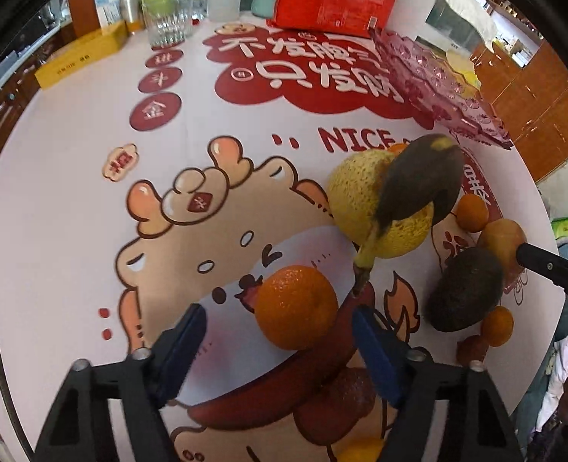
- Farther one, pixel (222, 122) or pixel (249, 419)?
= pixel (222, 122)
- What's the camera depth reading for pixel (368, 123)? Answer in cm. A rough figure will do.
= 22
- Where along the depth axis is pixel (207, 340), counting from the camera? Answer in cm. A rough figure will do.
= 12
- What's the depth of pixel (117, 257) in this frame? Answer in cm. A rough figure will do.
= 13
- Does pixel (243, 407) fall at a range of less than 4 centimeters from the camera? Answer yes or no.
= No.
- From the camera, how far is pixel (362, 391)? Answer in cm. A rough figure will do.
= 12
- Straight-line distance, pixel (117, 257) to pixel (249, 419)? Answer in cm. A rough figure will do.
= 13
